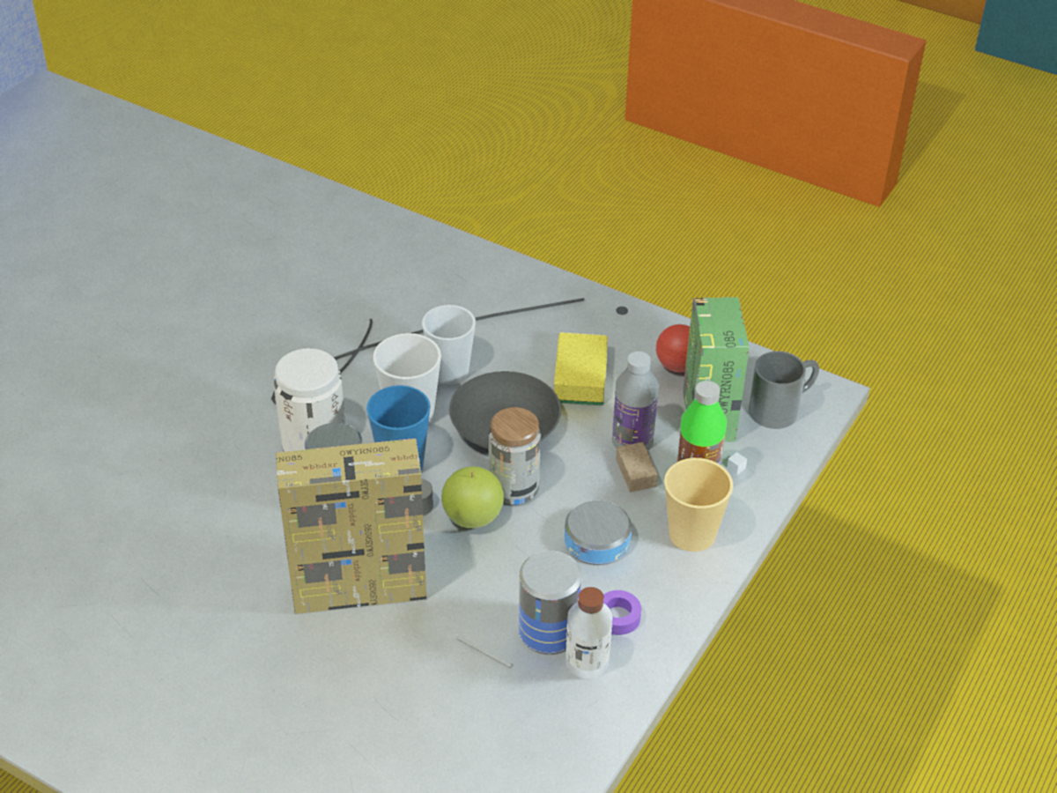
The ball @ (673,347) vs the box @ (353,525): is the first one nearer the camera? Yes or no?
Answer:
no
Could you work out the distance between the ball @ (673,347) and the cube @ (736,463)?
Answer:
0.21m
How far back from the lens is the cube @ (736,463)?
Answer:
2.18m
Find the depth of the bottle @ (588,634).
Answer:
1.89m
Find the distance between the box @ (353,525) and the bottle @ (588,634).
Answer:
0.30m
What distance is pixel (289,471) from the camera at?
Answer:
1.87m
which one is more distant pixel (875,725) or pixel (436,667)
Answer:
pixel (875,725)
